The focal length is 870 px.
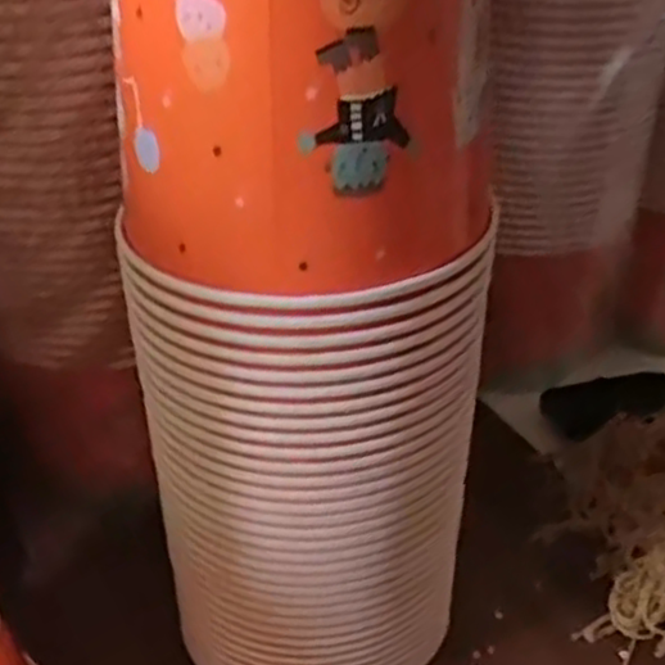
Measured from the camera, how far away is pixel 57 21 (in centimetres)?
43.1

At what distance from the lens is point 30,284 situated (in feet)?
1.630

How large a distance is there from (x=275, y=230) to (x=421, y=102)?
0.066m

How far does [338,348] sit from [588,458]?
0.352m

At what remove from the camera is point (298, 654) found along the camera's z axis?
18.07 inches

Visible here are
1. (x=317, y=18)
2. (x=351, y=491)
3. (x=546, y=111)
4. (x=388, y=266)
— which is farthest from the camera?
(x=546, y=111)

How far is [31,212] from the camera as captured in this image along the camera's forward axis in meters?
0.481

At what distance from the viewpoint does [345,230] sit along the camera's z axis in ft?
1.070

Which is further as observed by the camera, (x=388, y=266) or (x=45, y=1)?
(x=45, y=1)

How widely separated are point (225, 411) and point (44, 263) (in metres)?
0.152

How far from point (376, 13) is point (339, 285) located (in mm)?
90

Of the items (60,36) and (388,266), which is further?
(60,36)

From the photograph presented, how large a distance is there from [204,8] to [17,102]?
18.7cm

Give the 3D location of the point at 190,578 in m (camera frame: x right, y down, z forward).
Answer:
(-0.079, 0.137, 0.465)

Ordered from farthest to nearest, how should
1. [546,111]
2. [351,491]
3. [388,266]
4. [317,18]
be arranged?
[546,111] > [351,491] > [388,266] > [317,18]

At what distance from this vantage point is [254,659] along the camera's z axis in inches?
18.23

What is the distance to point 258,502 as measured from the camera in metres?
0.439

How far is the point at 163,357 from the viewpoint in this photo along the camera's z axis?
0.403 m

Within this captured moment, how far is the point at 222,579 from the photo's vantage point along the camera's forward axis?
45.9 centimetres

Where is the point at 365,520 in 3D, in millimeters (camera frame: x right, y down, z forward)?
(16, 94, 423)

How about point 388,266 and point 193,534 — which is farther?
point 193,534

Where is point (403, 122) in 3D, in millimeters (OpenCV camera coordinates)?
(24, -69, 318)

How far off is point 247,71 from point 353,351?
0.380ft
